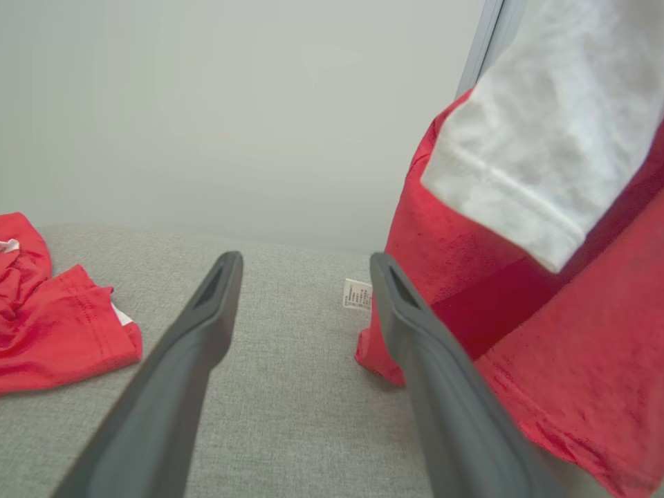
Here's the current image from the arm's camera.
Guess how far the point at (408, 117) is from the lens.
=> about 0.647 m
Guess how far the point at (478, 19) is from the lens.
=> about 0.576 m
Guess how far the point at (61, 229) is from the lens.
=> about 0.389 m
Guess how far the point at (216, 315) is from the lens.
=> about 0.078 m
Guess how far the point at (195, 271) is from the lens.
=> about 0.349 m
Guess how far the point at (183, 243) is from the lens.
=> about 0.405 m
